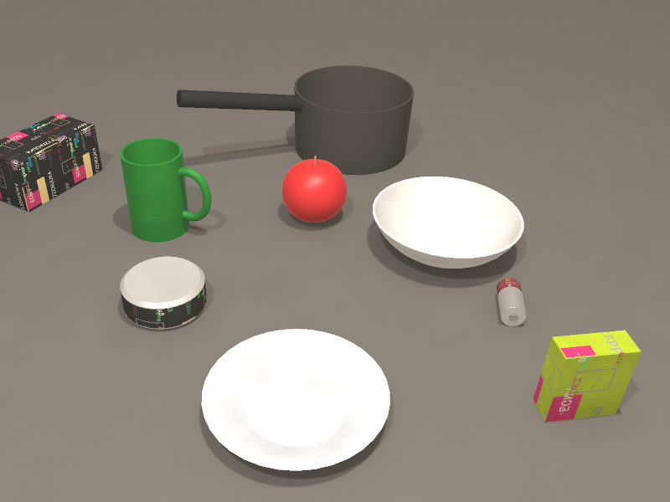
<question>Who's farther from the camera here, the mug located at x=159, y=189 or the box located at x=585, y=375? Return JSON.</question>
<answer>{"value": "mug"}</answer>
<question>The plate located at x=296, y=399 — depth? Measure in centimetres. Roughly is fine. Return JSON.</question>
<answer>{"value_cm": 63}</answer>
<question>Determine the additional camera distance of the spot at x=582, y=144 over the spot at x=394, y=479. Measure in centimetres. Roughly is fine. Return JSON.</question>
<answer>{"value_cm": 52}</answer>
